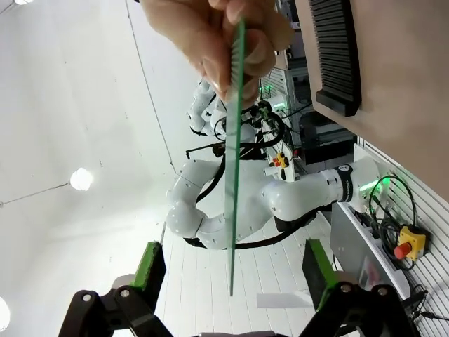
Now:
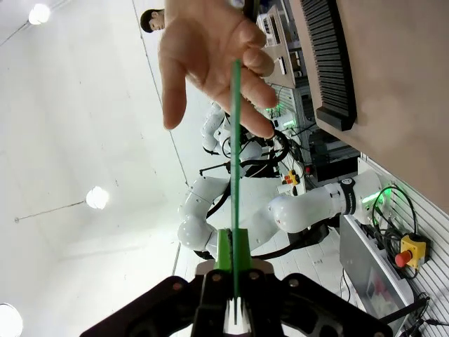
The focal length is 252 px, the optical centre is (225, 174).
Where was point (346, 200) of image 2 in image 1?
[343, 187]
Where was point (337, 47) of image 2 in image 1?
[344, 29]
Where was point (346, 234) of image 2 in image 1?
[339, 221]
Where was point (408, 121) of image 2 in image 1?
[421, 111]
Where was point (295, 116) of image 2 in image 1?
[286, 98]
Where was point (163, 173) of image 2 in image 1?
[148, 154]
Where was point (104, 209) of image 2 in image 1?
[89, 190]
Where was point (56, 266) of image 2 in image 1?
[42, 250]
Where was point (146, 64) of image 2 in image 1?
[133, 43]
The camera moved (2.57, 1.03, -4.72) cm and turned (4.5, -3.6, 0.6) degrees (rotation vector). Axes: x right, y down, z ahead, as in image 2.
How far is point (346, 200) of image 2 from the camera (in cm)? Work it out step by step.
In image 1: (343, 187)
Lens distortion: too large to triangulate
Depth by eye ≈ 77.5 cm
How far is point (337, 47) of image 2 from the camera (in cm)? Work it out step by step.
In image 1: (344, 29)
Lens distortion: too large to triangulate
Depth by eye ≈ 51.3 cm
